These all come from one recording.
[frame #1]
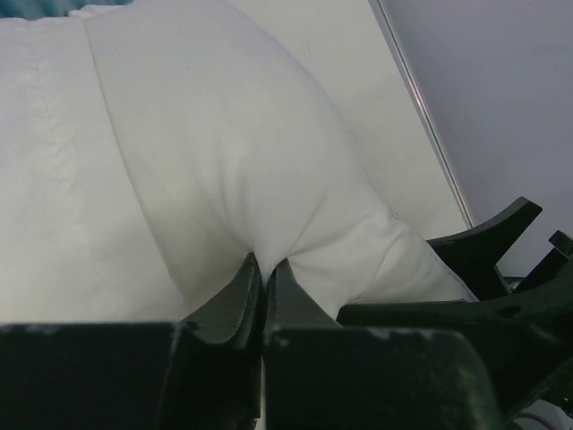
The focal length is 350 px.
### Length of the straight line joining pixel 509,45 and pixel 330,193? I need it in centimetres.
44.2 cm

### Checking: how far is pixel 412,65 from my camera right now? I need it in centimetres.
55.8 cm

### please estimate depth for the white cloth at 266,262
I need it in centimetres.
12.8 cm

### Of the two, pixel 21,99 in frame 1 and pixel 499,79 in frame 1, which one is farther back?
pixel 499,79 in frame 1

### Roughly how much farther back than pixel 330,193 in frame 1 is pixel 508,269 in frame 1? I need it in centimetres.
43.7 cm

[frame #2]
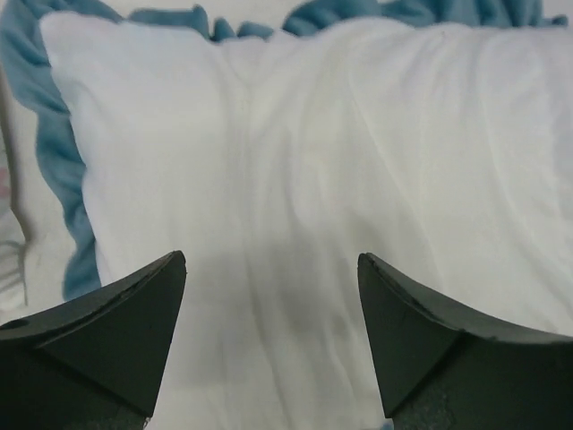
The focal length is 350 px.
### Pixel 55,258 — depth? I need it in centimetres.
34.9 cm

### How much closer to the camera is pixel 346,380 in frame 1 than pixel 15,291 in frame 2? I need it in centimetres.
31.0 cm

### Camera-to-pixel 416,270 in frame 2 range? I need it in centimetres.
20.2 cm

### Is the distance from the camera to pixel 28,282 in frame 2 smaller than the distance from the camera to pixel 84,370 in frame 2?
no

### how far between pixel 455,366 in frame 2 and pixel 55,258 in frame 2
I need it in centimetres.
38.6 cm

